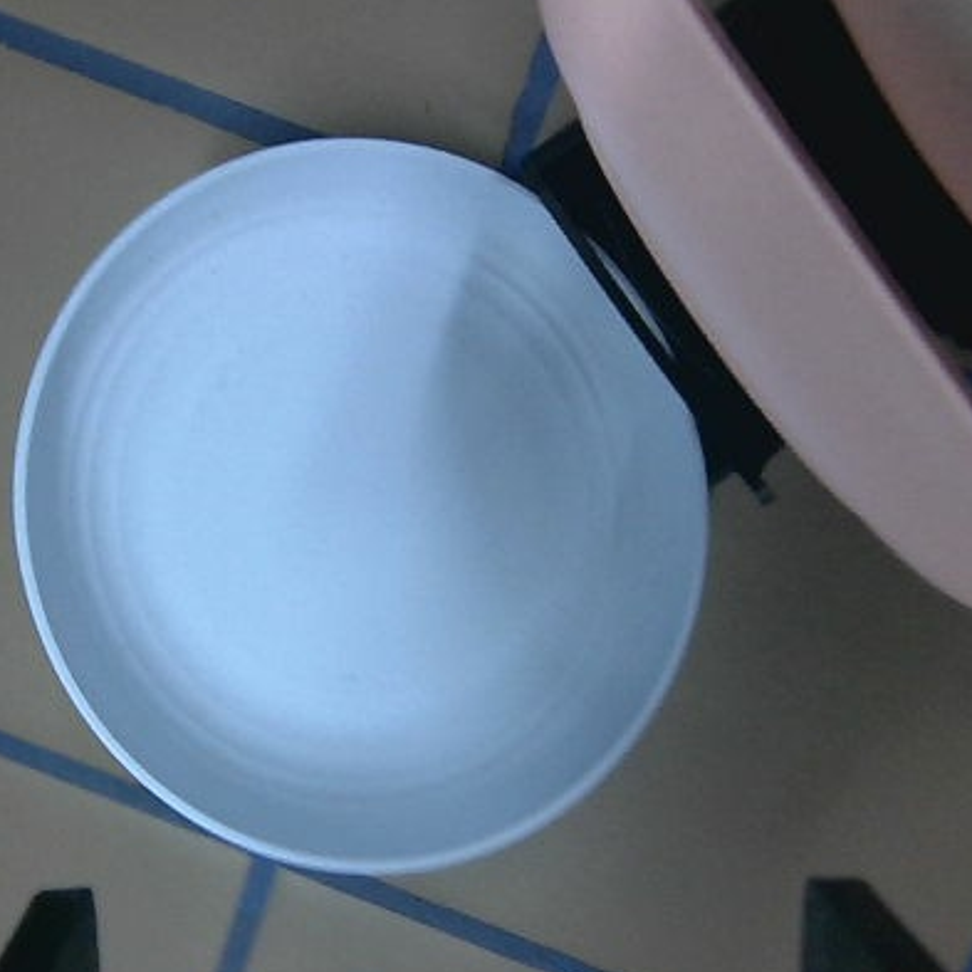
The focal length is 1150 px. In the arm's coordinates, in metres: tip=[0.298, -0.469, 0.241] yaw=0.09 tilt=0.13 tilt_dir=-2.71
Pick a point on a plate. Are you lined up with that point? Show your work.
Plate: at (364, 498)
Where the gripper would land: (477, 573)
Gap right in the picture ≈ -0.035 m
Gap up in the picture ≈ 0.024 m
Picture right, in the arm's axes = (cos(yaw), sin(yaw)) = (cos(0.09), sin(0.09)) = (0.996, 0.090)
Picture up, in the arm's axes = (-sin(yaw), cos(yaw)) = (-0.090, 0.996)
Move = gap right · picture right + gap up · picture up = -0.035 · (0.996, 0.090) + 0.024 · (-0.090, 0.996) = (-0.037, 0.021) m
New position = tip + move = (0.298, -0.469) + (-0.037, 0.021) = (0.261, -0.448) m
Length of the move = √((-0.037)² + 0.021²) = 0.043 m
Lined up (within 0.02 m)? 0.043 ≥ 0.02, so no
